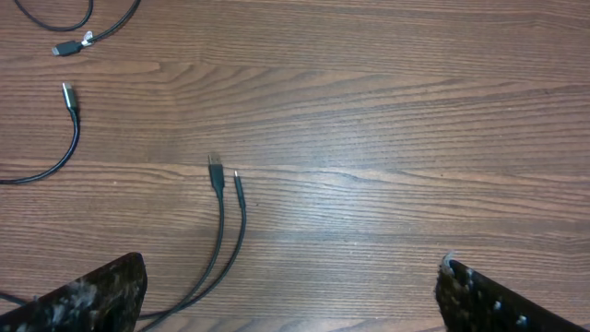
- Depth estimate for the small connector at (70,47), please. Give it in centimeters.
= 34.7
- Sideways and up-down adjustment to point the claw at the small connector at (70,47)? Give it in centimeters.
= left: 26.4; up: 4.5
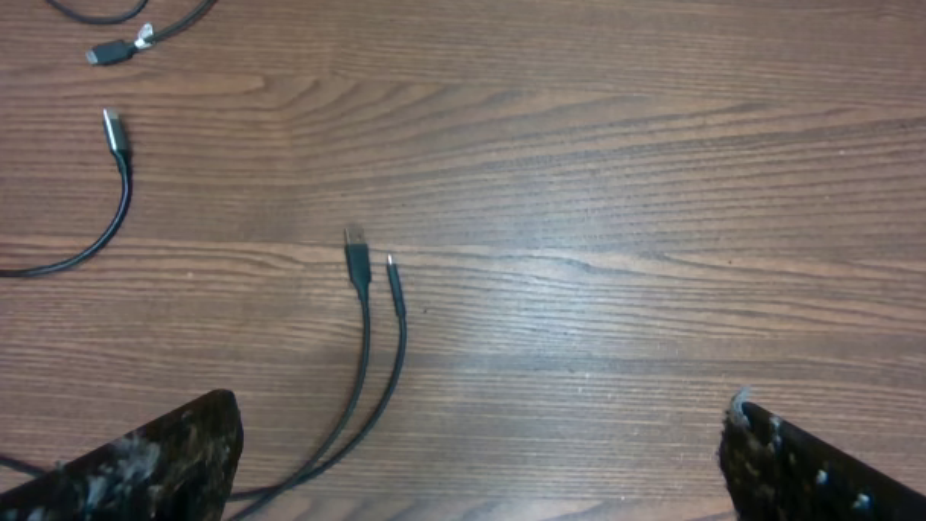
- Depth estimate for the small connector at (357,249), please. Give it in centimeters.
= 33.4
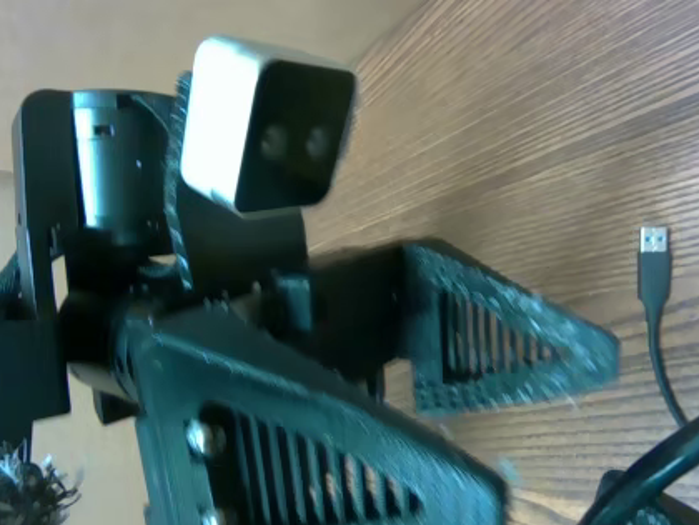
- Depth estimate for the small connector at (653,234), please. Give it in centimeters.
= 28.7
